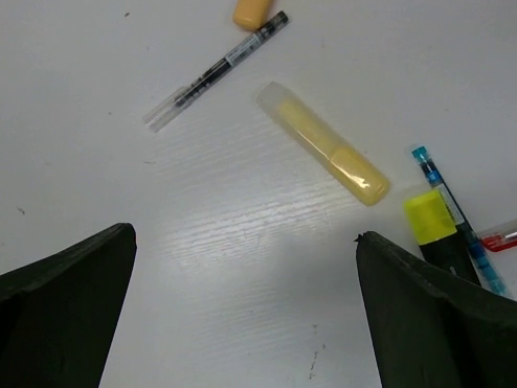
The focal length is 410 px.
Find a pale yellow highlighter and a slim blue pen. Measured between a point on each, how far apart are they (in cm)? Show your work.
Pale yellow highlighter: pixel (351, 168), depth: about 29.0 cm
Slim blue pen: pixel (476, 250), depth: about 27.6 cm
Offset across the image: about 10.0 cm
Depth offset = 29.0 - 27.6 = 1.4 cm
Straight-line distance = sqrt(offset across the image^2 + depth offset^2) = sqrt(10.0^2 + 1.4^2) = 10.1 cm
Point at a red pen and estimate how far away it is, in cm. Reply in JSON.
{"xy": [516, 233], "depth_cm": 27.4}
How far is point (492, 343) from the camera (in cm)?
6.2
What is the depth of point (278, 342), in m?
0.305
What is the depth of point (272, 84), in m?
0.313
